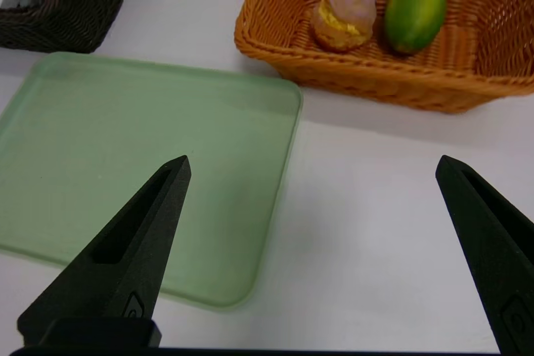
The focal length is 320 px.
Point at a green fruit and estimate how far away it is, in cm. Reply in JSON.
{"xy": [414, 16], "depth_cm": 33.4}
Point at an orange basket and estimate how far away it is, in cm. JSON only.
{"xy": [487, 60], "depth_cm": 35.8}
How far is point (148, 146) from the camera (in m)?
0.383
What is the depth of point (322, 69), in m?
0.305
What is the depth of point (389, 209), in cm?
32.8
